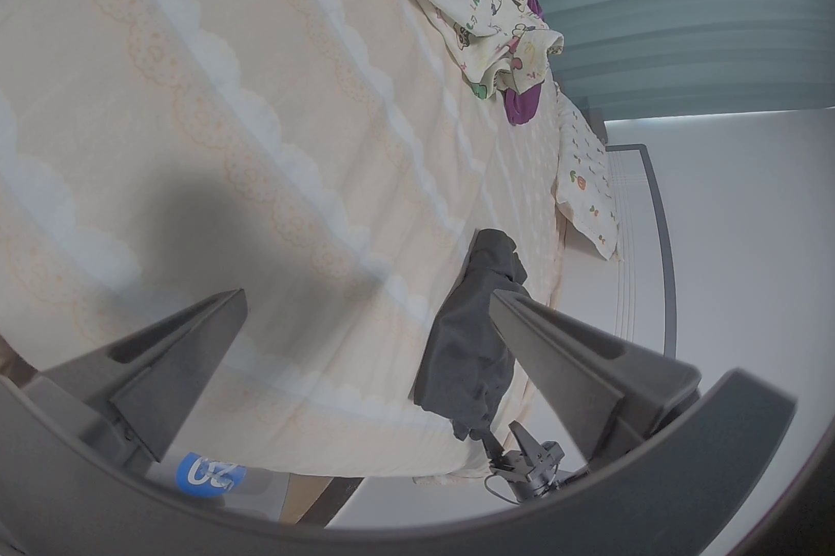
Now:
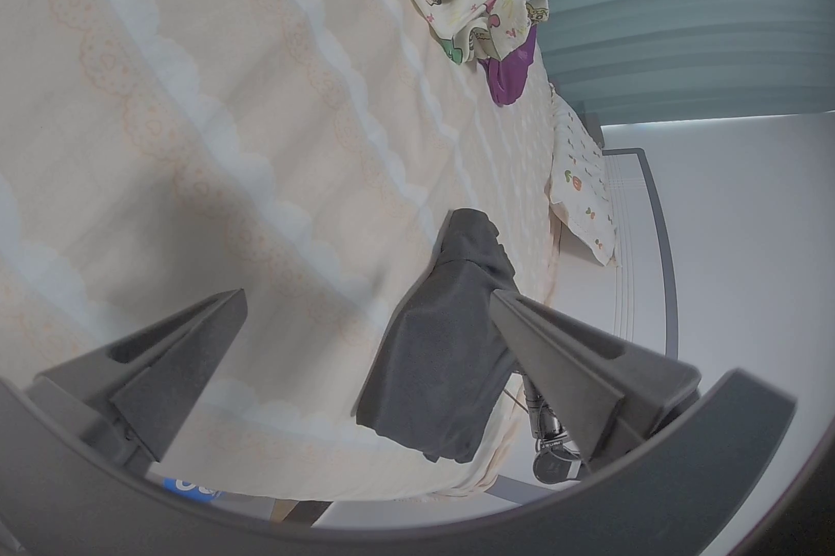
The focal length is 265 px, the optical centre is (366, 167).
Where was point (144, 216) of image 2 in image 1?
[293, 287]
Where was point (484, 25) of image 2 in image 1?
[508, 66]
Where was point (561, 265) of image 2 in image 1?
[566, 259]
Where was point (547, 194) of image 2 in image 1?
[554, 194]
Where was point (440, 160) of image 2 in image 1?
[471, 191]
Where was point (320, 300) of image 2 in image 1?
[396, 318]
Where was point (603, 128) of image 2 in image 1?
[606, 123]
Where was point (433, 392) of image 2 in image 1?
[467, 379]
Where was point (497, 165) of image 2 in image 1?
[512, 181]
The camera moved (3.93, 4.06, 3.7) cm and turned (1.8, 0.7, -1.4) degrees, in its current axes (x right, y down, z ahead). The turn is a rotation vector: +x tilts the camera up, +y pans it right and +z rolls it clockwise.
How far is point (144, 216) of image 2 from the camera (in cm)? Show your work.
Same point in image 1: (293, 287)
Lens distortion: too large to triangulate
Depth ≈ 7.3 cm
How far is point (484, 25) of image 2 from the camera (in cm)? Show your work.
Same point in image 1: (508, 66)
Lens distortion: too large to triangulate
Depth ≈ 23.1 cm
